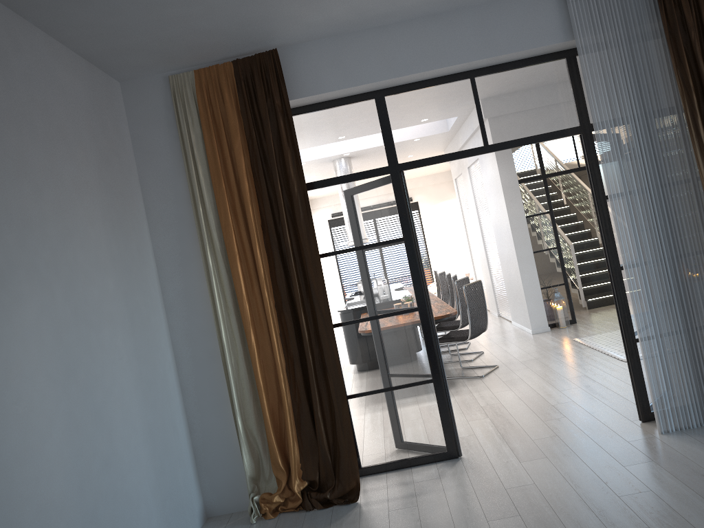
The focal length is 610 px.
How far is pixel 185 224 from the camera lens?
422cm

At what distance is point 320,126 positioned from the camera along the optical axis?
4412 millimetres

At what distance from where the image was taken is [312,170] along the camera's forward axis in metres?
4.41

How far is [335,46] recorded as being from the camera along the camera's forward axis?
4.19 m

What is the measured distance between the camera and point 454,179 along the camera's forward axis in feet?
41.2

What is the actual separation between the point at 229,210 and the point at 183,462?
1.69 m

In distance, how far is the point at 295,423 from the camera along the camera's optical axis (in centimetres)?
408

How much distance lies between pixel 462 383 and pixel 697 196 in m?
3.24

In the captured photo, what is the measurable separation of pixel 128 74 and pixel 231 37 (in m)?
0.81

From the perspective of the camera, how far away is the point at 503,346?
803 cm

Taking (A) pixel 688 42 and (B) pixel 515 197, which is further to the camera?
(B) pixel 515 197

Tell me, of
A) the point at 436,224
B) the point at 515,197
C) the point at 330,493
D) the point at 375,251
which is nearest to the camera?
the point at 330,493

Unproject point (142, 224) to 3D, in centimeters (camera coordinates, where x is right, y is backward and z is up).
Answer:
(-142, -413, 16)

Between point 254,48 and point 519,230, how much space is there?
213 inches

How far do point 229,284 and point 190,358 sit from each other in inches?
23.3

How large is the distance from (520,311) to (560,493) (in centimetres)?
568

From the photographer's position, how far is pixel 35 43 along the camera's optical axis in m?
3.15

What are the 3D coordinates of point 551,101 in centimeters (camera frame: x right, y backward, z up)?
(143, -436, 105)

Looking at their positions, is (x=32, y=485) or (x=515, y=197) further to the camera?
(x=515, y=197)

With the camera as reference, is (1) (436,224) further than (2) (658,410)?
Yes

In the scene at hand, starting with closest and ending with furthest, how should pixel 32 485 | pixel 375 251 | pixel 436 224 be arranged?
1. pixel 32 485
2. pixel 375 251
3. pixel 436 224

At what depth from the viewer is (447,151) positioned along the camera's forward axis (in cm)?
438

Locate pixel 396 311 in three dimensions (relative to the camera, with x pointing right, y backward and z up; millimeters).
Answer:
(319, -4383, -453)
